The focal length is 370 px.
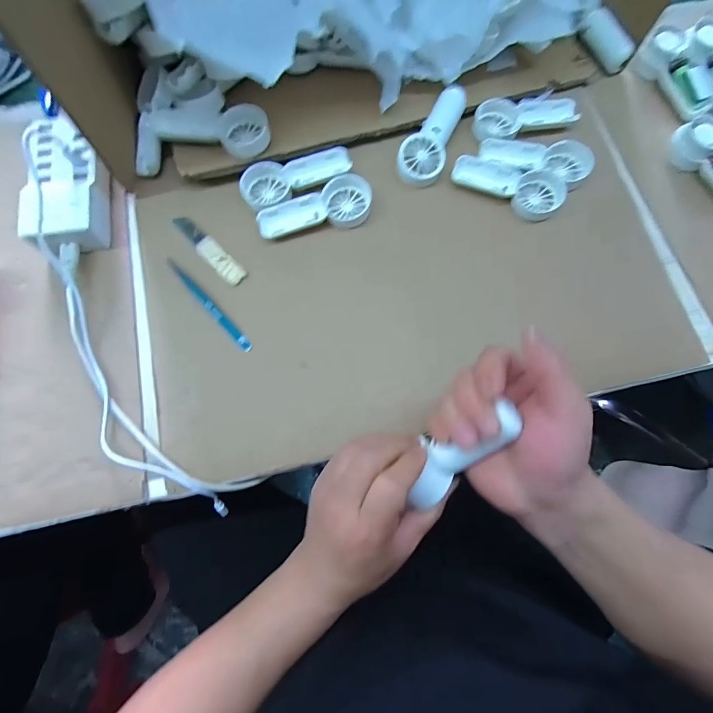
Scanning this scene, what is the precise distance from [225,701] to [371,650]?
0.325ft

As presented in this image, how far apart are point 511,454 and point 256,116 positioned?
1.267 ft

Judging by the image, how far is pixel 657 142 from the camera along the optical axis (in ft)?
1.324

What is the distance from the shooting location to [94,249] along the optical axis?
0.366 meters

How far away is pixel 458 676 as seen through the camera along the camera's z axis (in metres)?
0.226

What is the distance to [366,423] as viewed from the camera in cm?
42.2

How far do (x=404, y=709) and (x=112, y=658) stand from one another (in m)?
0.860

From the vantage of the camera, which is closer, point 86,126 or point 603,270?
point 86,126

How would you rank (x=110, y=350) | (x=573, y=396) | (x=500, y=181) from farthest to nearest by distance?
(x=500, y=181) → (x=110, y=350) → (x=573, y=396)

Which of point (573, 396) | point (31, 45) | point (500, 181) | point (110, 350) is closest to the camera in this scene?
point (573, 396)

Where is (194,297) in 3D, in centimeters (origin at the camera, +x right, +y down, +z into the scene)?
(-15.4, -5.5, 35.2)

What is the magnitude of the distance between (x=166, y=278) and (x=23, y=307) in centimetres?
12.9

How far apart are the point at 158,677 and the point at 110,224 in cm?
39.4

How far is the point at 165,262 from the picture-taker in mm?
364

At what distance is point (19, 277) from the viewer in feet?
1.162

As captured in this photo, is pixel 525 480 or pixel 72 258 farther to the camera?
pixel 72 258

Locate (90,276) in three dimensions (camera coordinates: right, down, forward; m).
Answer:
(-0.257, -0.076, 0.363)

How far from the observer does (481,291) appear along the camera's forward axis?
0.420 m

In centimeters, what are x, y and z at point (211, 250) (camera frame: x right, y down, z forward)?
(-14.3, -10.4, 36.8)

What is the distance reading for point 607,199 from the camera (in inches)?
15.17

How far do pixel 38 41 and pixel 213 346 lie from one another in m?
0.239

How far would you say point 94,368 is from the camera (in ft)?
1.085

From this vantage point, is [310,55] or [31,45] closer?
[31,45]
